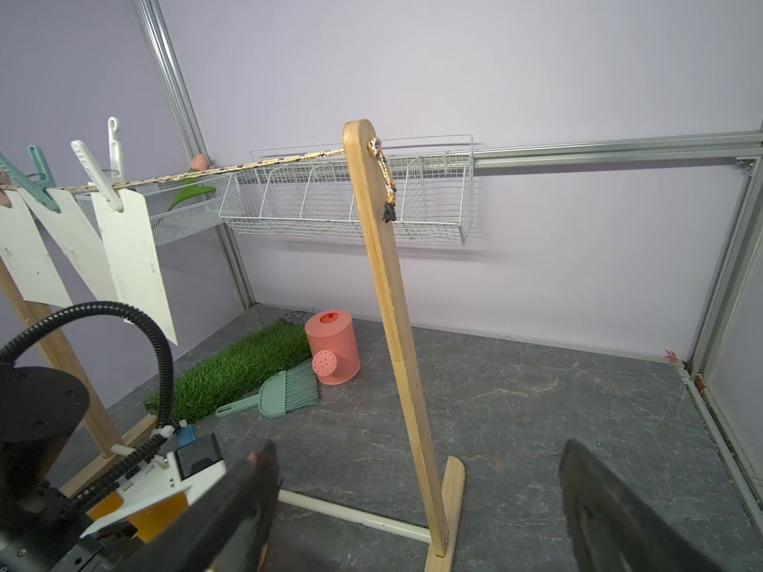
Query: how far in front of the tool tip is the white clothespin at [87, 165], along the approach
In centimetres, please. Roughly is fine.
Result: The white clothespin at [87, 165]: 23 centimetres.
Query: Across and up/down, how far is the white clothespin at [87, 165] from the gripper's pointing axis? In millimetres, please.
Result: Shift 294 millimetres to the left and 44 millimetres up.
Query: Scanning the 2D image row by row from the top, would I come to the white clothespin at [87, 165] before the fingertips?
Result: Yes.
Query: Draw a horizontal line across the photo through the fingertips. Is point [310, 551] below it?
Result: Yes.
